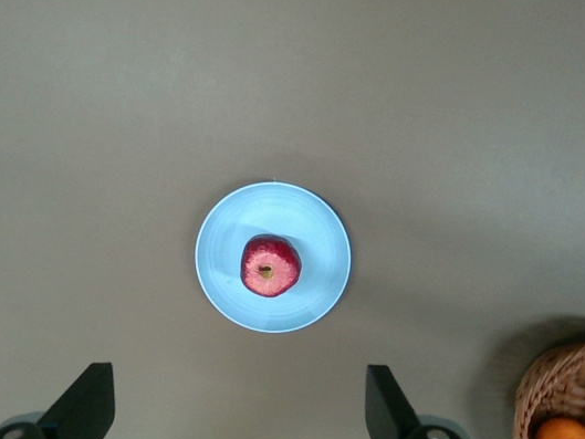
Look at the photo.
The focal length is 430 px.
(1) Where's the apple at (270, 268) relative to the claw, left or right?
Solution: right
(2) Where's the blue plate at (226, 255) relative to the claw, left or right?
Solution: left
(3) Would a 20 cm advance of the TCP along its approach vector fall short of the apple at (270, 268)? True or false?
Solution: true
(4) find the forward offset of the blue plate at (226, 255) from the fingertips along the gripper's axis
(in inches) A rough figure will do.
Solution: about 16 in
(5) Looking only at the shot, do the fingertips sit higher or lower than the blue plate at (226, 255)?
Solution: lower
